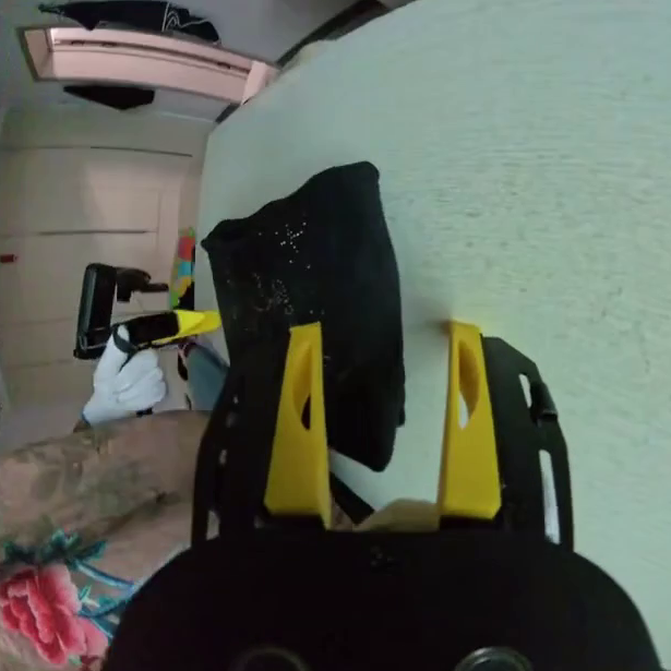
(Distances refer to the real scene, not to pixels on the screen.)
| Euclidean distance the spot at pixel (414, 434) to the spot at pixel (666, 387) | 0.15 m |
| camera depth of the spot at pixel (432, 417) | 0.18 m |
| measured distance the spot at pixel (606, 568) to the spot at pixel (542, 362) | 0.13 m |
| the spot at pixel (414, 434) camera range | 0.20 m |
| true distance the spot at pixel (429, 453) to the spot at pixel (442, 330) | 0.09 m |
| distance from camera to the spot at pixel (606, 568) | 0.09 m |
